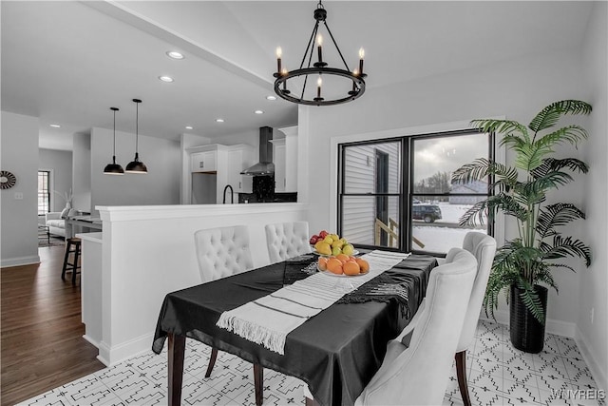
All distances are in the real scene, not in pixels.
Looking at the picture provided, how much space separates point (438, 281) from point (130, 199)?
742 centimetres

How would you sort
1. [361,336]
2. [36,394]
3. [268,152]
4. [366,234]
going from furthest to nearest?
1. [268,152]
2. [366,234]
3. [36,394]
4. [361,336]

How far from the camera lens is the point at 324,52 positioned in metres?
3.57

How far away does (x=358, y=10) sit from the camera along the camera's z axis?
303 cm

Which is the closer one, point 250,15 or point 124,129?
point 250,15

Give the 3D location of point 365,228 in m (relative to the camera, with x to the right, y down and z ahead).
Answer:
(0.84, 0.35, 4.20)

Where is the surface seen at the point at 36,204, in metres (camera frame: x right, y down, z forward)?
(-5.06, 0.04, 5.79)

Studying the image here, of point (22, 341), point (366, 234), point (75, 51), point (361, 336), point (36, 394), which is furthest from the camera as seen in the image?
point (366, 234)

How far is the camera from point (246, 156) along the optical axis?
6531 mm

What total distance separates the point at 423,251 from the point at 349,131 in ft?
5.91

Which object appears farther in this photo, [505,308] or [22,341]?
[505,308]

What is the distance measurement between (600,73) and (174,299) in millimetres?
3271

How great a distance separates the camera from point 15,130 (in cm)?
548

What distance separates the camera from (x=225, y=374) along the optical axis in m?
2.22

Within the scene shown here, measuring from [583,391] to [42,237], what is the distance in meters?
11.6

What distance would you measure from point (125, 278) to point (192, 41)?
2.18 meters

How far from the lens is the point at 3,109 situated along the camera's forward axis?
5184mm

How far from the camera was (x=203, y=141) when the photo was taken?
743 cm

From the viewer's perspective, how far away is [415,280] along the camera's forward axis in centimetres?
194

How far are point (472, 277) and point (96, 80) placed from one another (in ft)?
15.1

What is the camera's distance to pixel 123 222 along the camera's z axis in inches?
92.7

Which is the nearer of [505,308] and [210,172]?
[505,308]

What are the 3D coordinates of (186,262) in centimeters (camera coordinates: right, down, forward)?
(-110, 56, 287)
